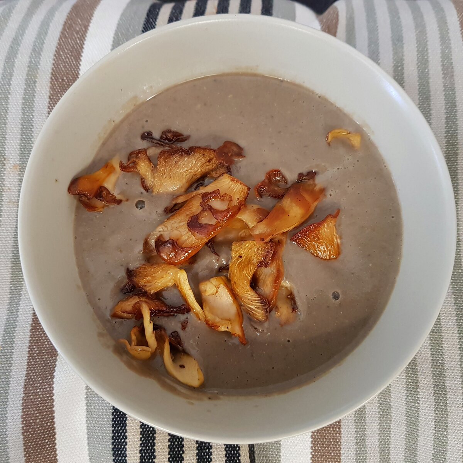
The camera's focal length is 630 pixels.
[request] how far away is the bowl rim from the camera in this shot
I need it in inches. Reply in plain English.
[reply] It's about 9.5 inches away.
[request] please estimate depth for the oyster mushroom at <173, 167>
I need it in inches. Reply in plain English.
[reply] About 9.7 inches.
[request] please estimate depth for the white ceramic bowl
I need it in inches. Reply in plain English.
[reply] It's roughly 10.1 inches from the lens.
